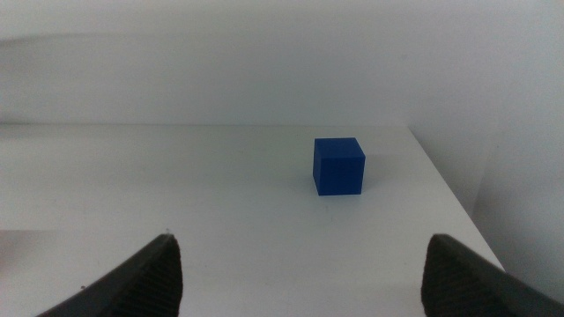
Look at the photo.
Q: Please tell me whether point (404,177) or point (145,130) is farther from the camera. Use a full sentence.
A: Of point (404,177) and point (145,130), the one farther from the camera is point (145,130).
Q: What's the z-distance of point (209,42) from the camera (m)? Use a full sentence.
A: Along the camera's viewing axis, point (209,42) is 0.592 meters out.
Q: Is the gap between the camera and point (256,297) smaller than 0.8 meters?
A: yes
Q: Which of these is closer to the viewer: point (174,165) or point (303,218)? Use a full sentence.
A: Weighing point (174,165) against point (303,218) for camera distance, the nearer is point (303,218).
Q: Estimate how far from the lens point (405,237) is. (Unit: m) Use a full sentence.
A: The distance from the camera to point (405,237) comes out to 0.410 meters.
